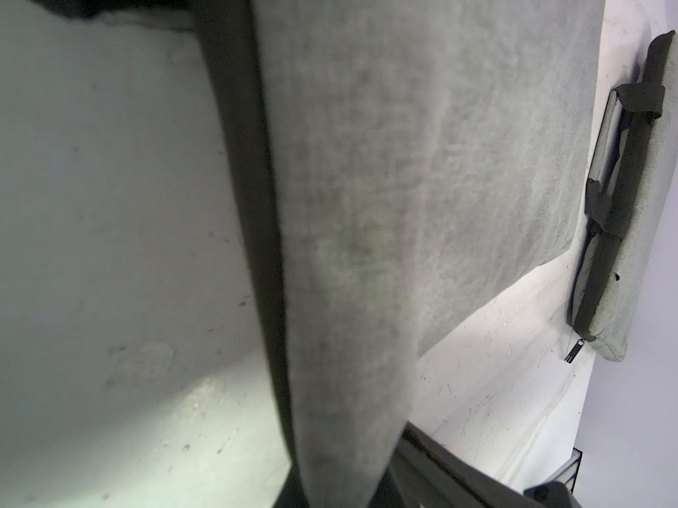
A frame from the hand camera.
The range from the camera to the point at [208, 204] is 9.9 centimetres.
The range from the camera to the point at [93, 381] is 8.9 centimetres.
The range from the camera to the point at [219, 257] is 10.4 centimetres.
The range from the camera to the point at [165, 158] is 8.9 centimetres.
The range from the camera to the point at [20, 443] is 8.1 centimetres.
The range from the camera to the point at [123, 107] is 8.2 centimetres.
